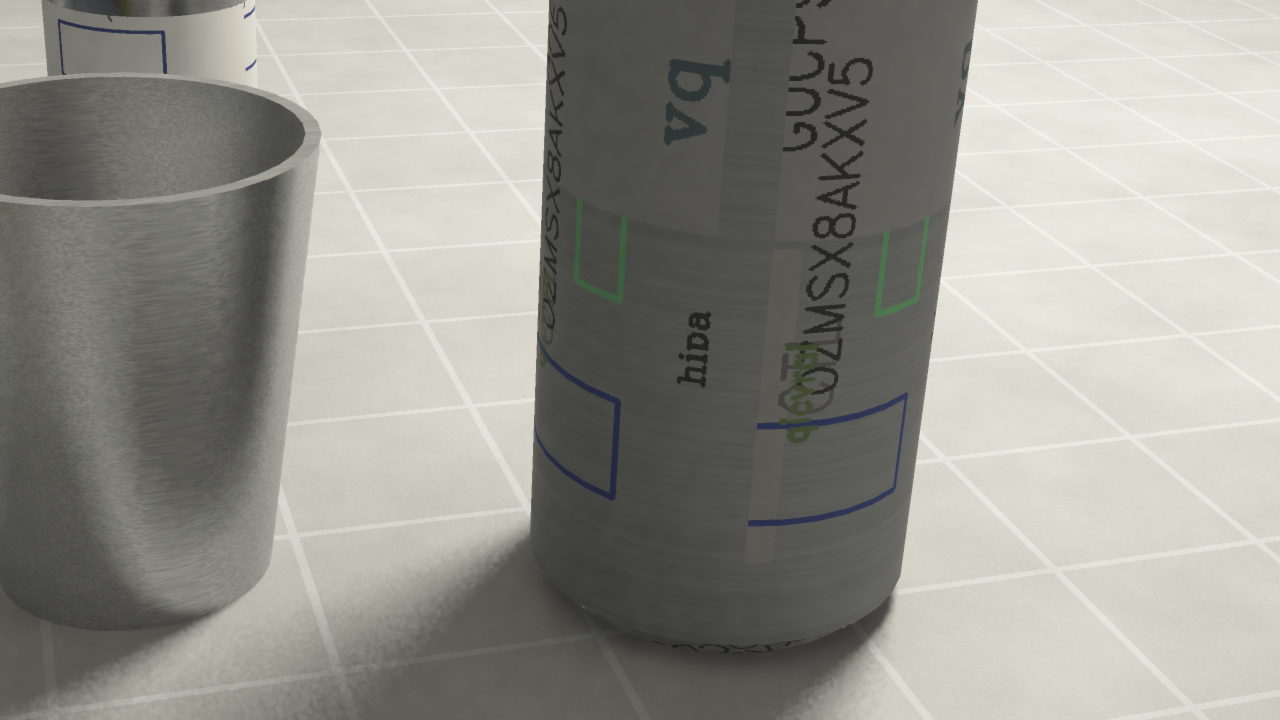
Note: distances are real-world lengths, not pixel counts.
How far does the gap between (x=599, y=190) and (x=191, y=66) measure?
20.5cm

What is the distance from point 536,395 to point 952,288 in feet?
0.675

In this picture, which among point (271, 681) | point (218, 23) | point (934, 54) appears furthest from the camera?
point (218, 23)

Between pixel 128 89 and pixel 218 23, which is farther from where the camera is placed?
pixel 218 23

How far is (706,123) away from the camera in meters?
0.314

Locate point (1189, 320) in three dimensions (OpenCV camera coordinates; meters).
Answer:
(0.157, -0.011, 0.530)

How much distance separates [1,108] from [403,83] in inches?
13.18

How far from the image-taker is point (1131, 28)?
83.3 cm

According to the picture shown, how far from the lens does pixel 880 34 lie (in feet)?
1.018

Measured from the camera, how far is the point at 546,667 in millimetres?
357

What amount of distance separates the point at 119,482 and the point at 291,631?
4.6 centimetres

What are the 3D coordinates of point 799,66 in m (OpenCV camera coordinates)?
(0.026, -0.049, 0.308)

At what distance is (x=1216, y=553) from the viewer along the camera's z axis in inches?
16.17

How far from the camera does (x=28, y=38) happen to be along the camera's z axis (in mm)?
721

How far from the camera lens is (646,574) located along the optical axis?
1.160 ft

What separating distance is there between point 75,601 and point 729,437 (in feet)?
0.426

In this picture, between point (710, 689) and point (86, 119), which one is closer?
point (710, 689)

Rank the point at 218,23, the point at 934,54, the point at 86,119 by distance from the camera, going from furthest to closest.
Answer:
the point at 218,23 > the point at 86,119 > the point at 934,54

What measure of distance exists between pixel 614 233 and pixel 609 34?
36 millimetres

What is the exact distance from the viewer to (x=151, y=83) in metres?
0.378

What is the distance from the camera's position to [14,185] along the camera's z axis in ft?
1.222

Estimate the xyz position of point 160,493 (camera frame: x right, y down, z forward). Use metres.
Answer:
(-0.089, 0.025, 0.345)

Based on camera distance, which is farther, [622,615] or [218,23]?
[218,23]
